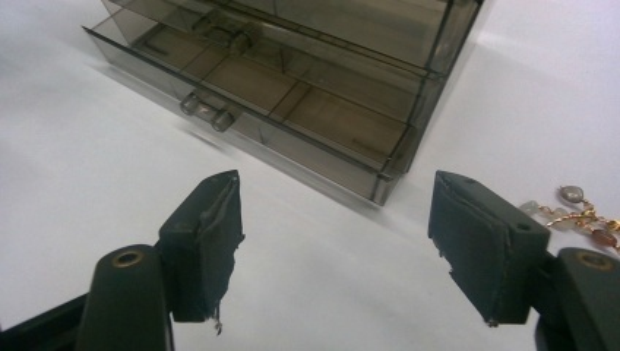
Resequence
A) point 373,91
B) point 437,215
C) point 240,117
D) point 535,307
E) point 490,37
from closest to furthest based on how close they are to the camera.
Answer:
point 535,307
point 437,215
point 373,91
point 240,117
point 490,37

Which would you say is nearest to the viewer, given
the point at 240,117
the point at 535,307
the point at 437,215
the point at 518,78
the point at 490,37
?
the point at 535,307

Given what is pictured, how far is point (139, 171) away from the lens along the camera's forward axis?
0.635 ft

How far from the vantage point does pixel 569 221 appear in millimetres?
160

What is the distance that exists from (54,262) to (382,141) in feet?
0.63

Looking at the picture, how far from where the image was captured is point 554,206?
0.549ft

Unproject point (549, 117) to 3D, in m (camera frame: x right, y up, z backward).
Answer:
(0.149, 0.036, -0.197)

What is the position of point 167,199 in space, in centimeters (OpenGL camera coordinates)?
(-8.2, -1.4, -18.3)

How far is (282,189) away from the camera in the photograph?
0.600 feet

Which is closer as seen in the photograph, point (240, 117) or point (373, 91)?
point (373, 91)

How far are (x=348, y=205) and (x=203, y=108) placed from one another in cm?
10.0

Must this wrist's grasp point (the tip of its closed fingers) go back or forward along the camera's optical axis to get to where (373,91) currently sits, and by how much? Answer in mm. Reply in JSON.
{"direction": "forward", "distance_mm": 35}

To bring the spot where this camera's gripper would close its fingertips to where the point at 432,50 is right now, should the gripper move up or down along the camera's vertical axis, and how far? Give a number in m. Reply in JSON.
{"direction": "up", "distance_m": 0.052}

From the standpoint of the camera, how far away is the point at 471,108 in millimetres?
203

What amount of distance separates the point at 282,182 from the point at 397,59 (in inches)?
3.61

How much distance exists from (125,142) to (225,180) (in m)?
0.15

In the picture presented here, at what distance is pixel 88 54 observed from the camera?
0.25 meters

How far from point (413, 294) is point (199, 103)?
0.15 m

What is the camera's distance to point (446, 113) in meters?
0.20

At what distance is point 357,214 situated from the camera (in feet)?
0.57

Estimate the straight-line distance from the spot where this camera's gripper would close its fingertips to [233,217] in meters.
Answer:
0.04

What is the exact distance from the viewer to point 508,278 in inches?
2.68

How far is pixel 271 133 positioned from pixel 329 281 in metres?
0.09

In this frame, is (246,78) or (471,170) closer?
(471,170)

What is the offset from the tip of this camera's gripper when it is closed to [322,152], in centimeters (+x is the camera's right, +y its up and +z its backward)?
(-0.1, 2.0, -8.0)

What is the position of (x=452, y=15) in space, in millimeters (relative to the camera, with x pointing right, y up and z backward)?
(46, 52, -102)
